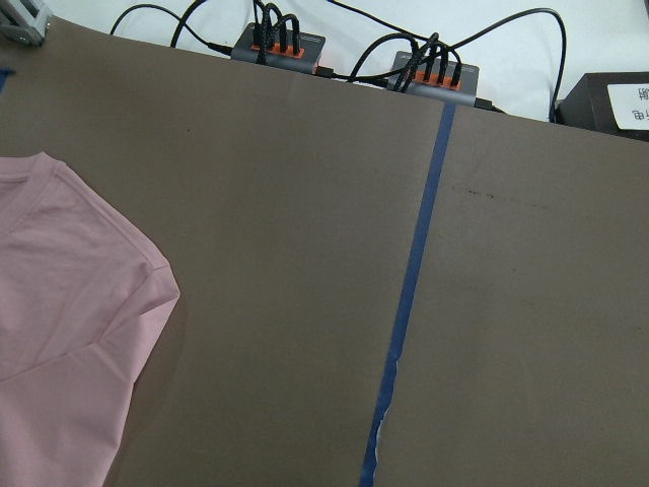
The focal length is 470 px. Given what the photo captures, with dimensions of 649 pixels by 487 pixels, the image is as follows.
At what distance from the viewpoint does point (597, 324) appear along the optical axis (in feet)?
1.164

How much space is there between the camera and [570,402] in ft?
1.114

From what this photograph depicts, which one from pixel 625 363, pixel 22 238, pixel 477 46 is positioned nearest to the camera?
pixel 625 363

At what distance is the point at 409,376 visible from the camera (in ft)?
1.139

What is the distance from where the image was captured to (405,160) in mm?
397

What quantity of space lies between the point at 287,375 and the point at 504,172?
241 mm

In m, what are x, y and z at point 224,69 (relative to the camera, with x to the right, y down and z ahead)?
(-0.092, -0.157, 0.426)

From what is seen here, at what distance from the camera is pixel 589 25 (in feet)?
1.814

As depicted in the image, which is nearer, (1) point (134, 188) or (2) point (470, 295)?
(2) point (470, 295)

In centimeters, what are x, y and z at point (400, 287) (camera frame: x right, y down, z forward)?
(5.8, 3.6, 36.6)

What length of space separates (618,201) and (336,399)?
27.7 cm

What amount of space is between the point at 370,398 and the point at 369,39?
16.07 inches

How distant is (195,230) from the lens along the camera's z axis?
384 millimetres

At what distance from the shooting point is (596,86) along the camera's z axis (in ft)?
1.477

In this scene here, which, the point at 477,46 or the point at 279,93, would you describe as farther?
the point at 477,46

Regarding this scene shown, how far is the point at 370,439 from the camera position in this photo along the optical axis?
1.101 feet

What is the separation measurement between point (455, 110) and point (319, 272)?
0.186m

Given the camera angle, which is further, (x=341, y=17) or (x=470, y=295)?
(x=341, y=17)

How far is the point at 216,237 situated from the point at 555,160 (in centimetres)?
28.9

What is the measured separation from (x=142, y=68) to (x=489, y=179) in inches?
12.74

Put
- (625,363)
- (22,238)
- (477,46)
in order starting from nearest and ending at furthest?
(625,363) → (22,238) → (477,46)

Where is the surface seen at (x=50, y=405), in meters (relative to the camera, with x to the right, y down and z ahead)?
(-0.204, 0.121, 0.347)

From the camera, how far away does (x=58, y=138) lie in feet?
1.347
